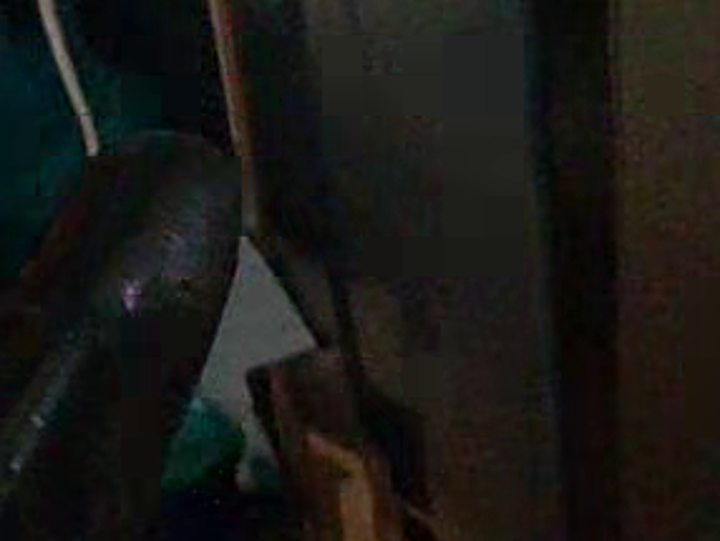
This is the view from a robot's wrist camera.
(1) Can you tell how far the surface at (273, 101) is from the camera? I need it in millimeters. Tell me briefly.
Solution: The distance between the lens and the surface at (273, 101) is 771 millimeters.
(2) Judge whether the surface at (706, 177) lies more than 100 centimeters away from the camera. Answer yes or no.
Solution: No
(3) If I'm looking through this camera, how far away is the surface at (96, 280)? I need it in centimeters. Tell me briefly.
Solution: The surface at (96, 280) has a depth from the camera of 7.8 centimeters.
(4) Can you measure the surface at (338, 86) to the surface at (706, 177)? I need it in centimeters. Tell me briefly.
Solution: distance from the surface at (338, 86) to the surface at (706, 177) is roughly 25.3 centimeters
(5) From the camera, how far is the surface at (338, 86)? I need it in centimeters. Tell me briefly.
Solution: The surface at (338, 86) sits 70.4 centimeters from the camera.
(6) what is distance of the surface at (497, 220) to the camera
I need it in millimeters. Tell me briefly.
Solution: From where the picture was taken, the surface at (497, 220) is about 653 millimeters away.
